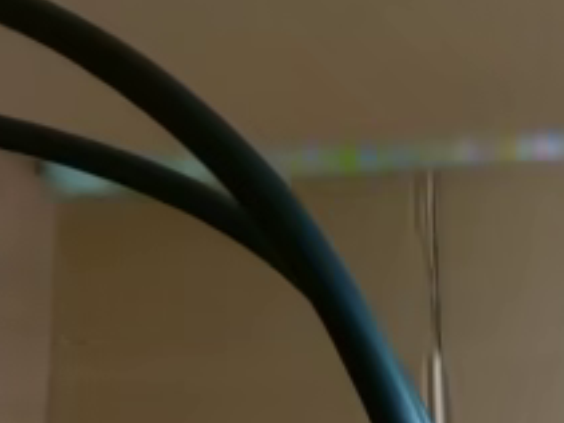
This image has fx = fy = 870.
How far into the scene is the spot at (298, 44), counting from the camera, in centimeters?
Close to 73.2 cm.
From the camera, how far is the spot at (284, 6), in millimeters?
About 675 mm.
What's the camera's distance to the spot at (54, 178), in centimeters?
Depth: 109.9 cm.
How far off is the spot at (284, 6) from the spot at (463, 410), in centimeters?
Estimated: 46.3 cm.
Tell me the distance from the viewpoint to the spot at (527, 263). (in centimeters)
91.4 cm.
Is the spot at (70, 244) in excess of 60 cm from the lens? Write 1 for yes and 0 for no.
1
